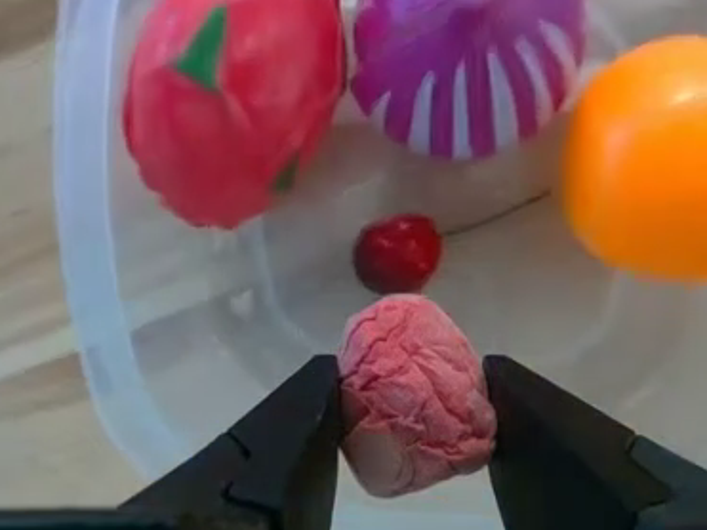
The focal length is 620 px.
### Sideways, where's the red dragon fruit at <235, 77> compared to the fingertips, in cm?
3.6 centimeters to the left

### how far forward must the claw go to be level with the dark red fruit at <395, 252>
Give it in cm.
4.8 centimeters

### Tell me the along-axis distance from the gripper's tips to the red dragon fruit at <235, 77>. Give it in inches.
1.3 inches

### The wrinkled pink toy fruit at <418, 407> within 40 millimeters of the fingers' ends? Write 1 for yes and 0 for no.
1

